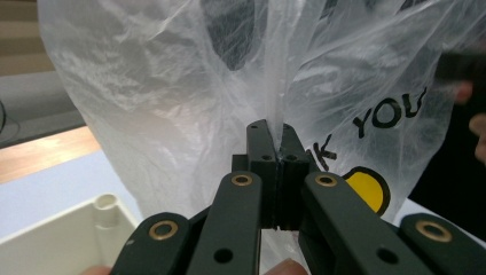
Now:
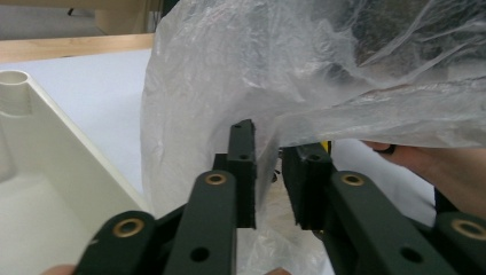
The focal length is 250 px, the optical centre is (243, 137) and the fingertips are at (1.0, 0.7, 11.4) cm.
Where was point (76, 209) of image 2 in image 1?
out of view
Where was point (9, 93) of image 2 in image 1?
[104, 214]
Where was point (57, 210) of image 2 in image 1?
out of view
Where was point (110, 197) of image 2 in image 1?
out of view
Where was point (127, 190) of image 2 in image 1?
out of view
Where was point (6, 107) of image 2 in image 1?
[102, 223]
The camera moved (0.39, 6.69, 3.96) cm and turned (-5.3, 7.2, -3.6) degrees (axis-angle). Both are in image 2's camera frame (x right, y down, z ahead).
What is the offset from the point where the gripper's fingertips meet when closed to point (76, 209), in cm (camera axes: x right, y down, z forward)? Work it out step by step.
In image 1: out of view, so can't triangulate
Depth ≈ 17.7 cm
Right of the camera ≈ -12.0 cm
Down from the camera ≈ 5.1 cm
Offset = (right, down, depth) - fingertips = (-12.0, 5.1, 17.7) - (1.0, 0.7, 11.4) = (-13.0, 4.4, 6.3) cm
Is that point where the fingertips would close? no
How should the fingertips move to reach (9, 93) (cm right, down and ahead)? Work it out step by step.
In image 1: (104, 214)
Lens distortion: small
Corrected for the turn = (104, 214) rotated by (5.3, -7.2, 3.6) degrees = (59, 184)
Shift in y = 184 - 93 = 91 px
Pixels from centre = 184 - 137 = 47 px
Depth = (focal length × move down - pixels from centre × move ahead) / shift = (250 × 6.69 - 47 × 3.96) / 91 = (1672.5 - 186.12) / 91 = 1486.38 / 91 = 16.3 cm
Right of the camera = (x - centre x) × depth / focal length = (9 - 243) × 16.3 / 250 = -15.3 cm
Down from the camera = (y - centre y) × depth / focal length = (93 - 137) × 16.3 / 250 = -2.9 cm
Offset = (right, down, depth) - fingertips = (-15.3, -2.9, 16.3) - (1.0, 0.7, 11.4) = (-16.3, -3.6, 4.9) cm
Is that point where the fingertips would close? no
